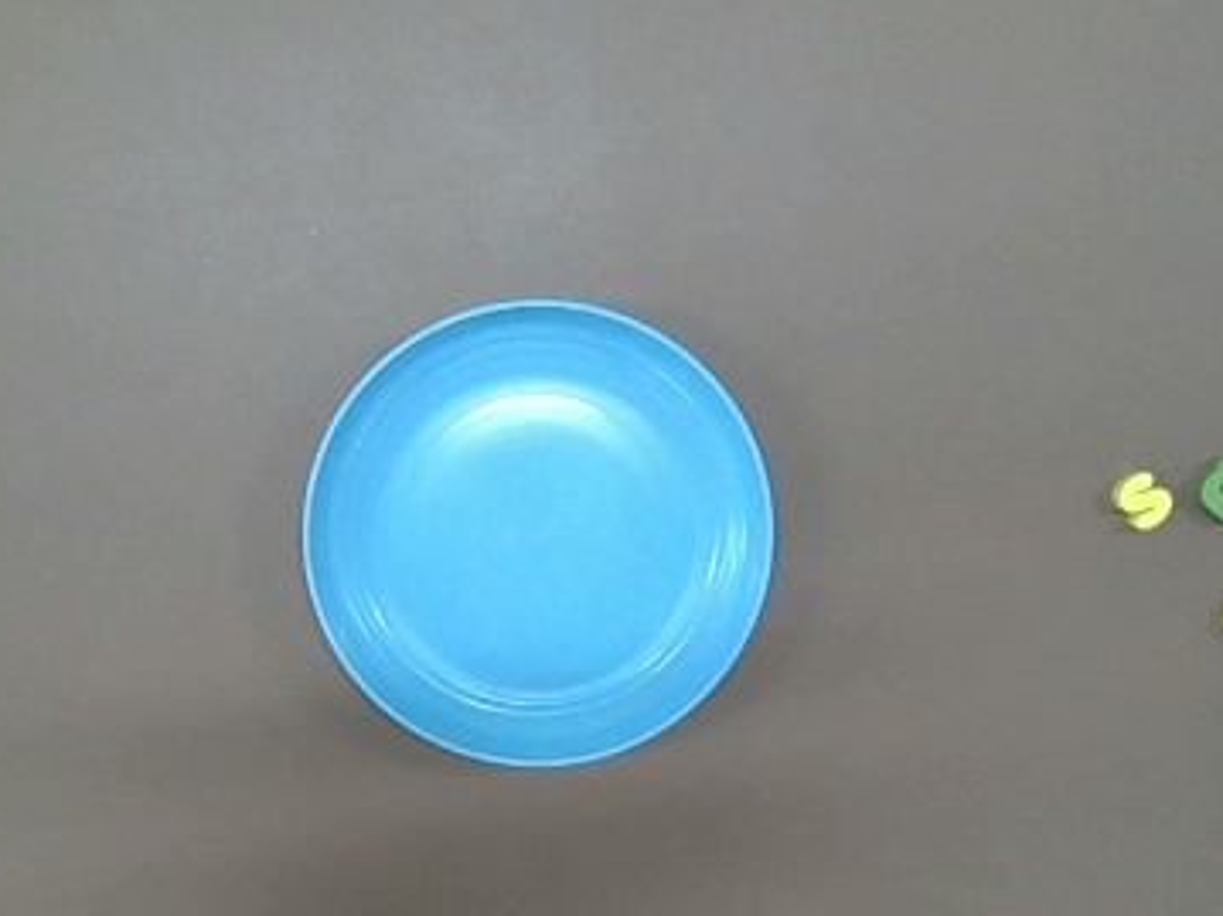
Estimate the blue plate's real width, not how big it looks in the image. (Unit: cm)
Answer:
about 19.6 cm
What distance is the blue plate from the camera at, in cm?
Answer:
about 57.2 cm
